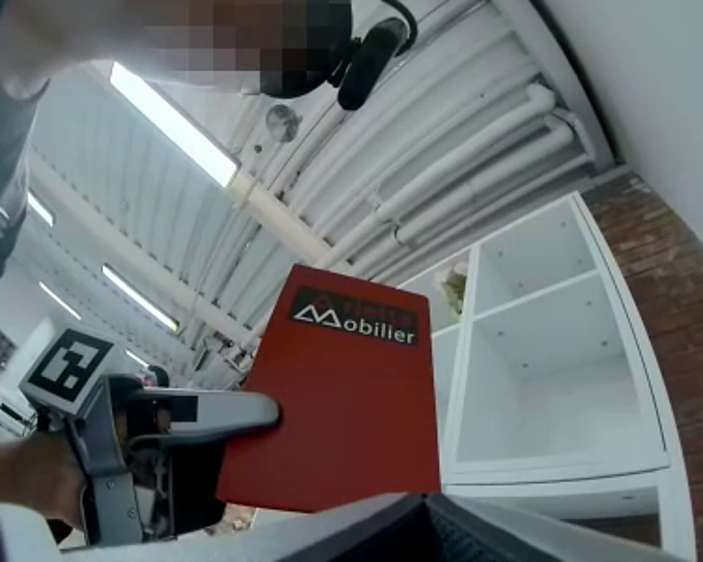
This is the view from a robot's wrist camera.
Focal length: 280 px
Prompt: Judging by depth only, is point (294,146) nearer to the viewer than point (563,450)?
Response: No.

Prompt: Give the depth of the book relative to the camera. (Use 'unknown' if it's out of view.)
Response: The camera is separated from the book by 22.7 centimetres.

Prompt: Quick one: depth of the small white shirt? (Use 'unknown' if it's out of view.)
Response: unknown

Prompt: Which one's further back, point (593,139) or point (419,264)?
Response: Between point (593,139) and point (419,264), the one lying at greater depth is point (419,264).

